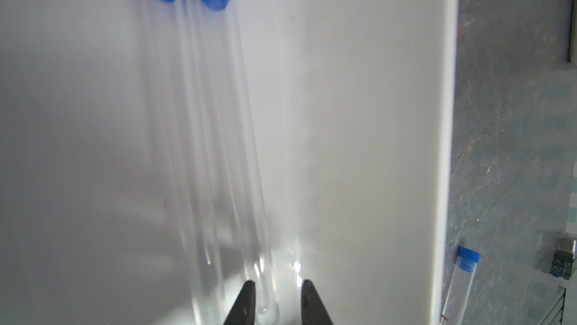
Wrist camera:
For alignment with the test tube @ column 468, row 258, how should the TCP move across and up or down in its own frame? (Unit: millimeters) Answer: Right: 192 millimeters, down: 78 millimeters.
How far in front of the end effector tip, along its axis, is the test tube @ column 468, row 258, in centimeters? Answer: 9.0 centimeters.
